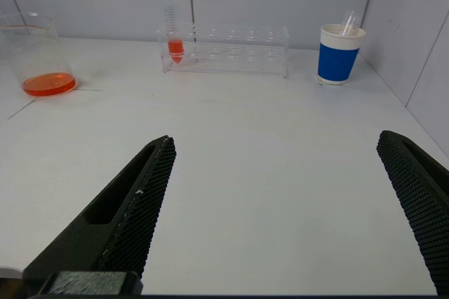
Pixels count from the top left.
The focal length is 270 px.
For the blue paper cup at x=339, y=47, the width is 0.063 metres.
